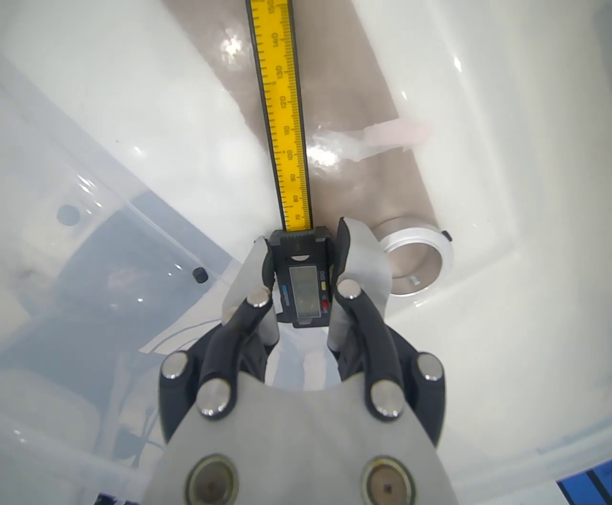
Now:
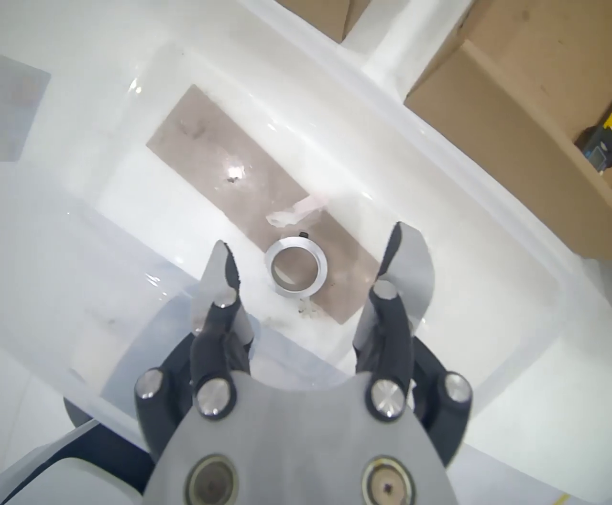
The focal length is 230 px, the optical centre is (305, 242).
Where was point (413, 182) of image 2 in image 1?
[549, 149]
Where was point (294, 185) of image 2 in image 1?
[380, 91]
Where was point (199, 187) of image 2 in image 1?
[198, 41]
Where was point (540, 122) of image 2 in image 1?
out of view
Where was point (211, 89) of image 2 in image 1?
out of view
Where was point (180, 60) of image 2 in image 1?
out of view
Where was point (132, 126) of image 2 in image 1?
out of view
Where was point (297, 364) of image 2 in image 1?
[296, 334]
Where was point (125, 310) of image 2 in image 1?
[61, 234]
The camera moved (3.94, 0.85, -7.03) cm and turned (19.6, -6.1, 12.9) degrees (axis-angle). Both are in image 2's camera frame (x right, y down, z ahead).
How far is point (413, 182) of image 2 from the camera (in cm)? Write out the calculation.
In image 1: (549, 149)
Lens distortion: too large to triangulate
Estimated depth ~ 17.7 cm
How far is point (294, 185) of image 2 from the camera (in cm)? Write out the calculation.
In image 1: (380, 91)
Lens distortion: small
Without the rotation = (380, 91) rotated by (-19.6, 6.1, -12.9) degrees = (371, 170)
Disparity in x = 371 - 294 = 77 px
Pixels from centre = 371 - 305 = 66 px
Depth = (focal length * move right - pixels from centre * move ahead) / disparity = (230 * 3.94 - 66 * (-7.03)) / 77 = (906.2 - (-463.98)) / 77 = 1370.18 / 77 = 17.8 cm
